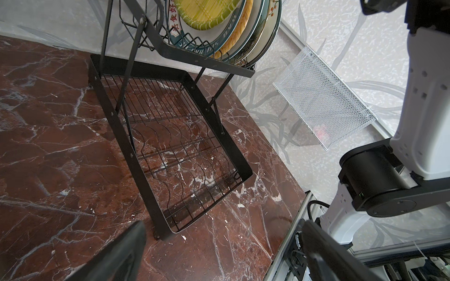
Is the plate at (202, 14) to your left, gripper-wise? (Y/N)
Y
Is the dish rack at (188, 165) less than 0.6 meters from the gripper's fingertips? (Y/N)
Y
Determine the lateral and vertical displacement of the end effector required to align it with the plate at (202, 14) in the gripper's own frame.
3.7 centimeters left, 14.7 centimeters up
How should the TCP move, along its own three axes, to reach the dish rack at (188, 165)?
9.7 centimeters left, 16.5 centimeters down, 29.2 centimeters forward
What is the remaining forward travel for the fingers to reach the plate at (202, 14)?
approx. 27.4 centimeters
